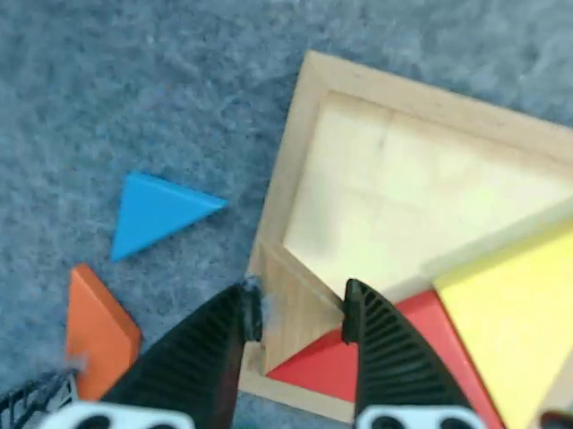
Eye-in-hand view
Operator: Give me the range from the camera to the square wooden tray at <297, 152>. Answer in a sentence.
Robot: The z-distance from the camera to the square wooden tray at <297, 152> is 12.5cm.
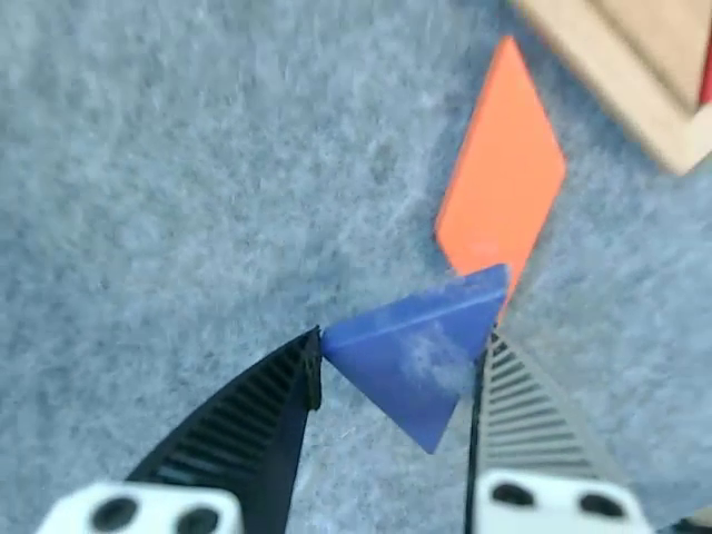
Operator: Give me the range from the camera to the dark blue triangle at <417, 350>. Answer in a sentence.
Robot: The z-distance from the camera to the dark blue triangle at <417, 350> is 12.1cm.
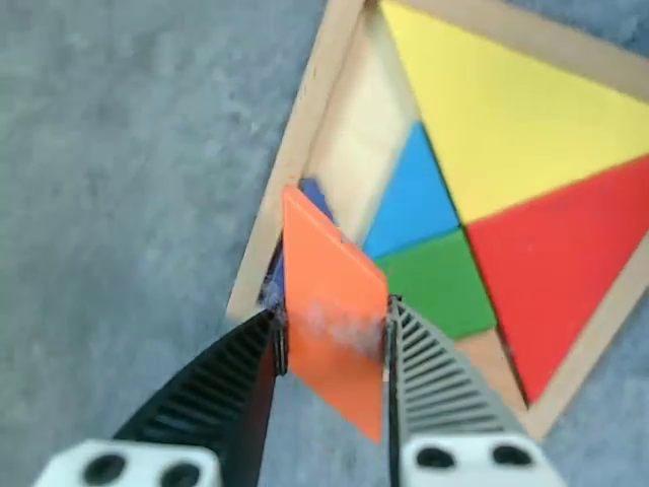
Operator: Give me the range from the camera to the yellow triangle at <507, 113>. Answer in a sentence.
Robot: The z-distance from the camera to the yellow triangle at <507, 113> is 13.0cm.
